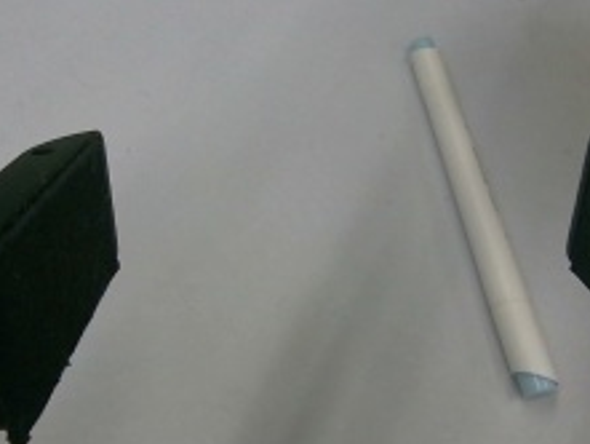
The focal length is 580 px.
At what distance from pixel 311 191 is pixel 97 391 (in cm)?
9.7

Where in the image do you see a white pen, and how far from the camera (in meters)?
[481, 217], 0.201 meters

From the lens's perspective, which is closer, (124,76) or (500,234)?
(500,234)

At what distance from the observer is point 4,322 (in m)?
0.07

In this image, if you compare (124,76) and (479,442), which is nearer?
(479,442)

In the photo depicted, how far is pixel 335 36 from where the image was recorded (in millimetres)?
253

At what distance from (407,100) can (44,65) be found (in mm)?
149

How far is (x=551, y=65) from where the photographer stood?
254mm

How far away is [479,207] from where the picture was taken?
0.20m

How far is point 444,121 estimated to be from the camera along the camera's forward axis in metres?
0.22

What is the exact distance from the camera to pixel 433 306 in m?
0.19

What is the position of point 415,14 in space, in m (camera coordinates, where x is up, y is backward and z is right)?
(0.096, -0.264, 0.056)

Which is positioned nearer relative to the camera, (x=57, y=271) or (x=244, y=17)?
(x=57, y=271)

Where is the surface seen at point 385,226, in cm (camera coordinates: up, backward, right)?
(-0.1, -20.8, 3.3)

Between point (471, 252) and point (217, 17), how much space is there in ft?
0.49

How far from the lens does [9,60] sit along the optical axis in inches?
9.16

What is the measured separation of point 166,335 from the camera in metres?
0.18

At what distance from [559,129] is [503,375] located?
0.11m
